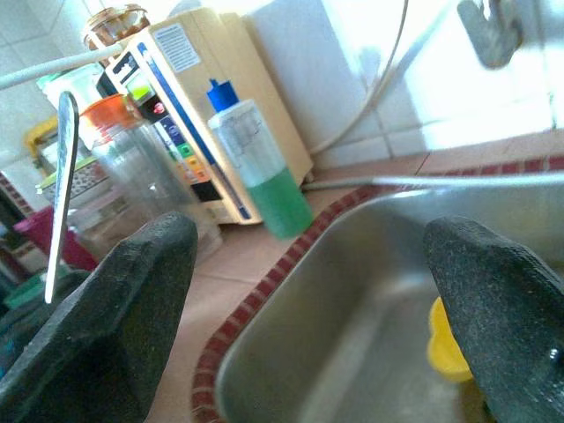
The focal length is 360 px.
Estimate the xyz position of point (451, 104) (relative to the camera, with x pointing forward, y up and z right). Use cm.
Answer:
(40.7, 11.7, 19.6)

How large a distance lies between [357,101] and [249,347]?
333 millimetres

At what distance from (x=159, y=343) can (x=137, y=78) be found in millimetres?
435

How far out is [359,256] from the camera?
446 millimetres

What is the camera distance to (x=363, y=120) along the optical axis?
19.06 inches

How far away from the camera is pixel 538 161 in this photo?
1.064ft

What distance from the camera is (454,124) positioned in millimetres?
417

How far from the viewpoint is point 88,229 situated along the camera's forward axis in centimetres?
48.8

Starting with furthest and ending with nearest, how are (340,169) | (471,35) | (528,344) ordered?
1. (340,169)
2. (471,35)
3. (528,344)

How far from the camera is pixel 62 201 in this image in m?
0.171

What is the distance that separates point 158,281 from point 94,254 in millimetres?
504

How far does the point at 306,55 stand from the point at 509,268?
46.8 cm

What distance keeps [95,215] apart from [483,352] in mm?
509

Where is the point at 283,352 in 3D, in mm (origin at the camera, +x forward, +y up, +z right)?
(364, -149, 3)

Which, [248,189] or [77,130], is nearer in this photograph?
[77,130]

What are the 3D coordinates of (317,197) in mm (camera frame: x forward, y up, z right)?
(488, 12, 50)

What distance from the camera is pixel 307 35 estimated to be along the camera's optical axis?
46.6 centimetres

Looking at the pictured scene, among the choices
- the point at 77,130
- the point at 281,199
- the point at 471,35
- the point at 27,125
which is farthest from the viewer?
the point at 27,125

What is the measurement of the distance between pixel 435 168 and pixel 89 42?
513mm

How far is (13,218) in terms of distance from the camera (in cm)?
77.6

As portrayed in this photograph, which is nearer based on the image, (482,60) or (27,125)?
(482,60)

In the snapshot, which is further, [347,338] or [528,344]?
[347,338]

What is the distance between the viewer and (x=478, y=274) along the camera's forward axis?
75 millimetres
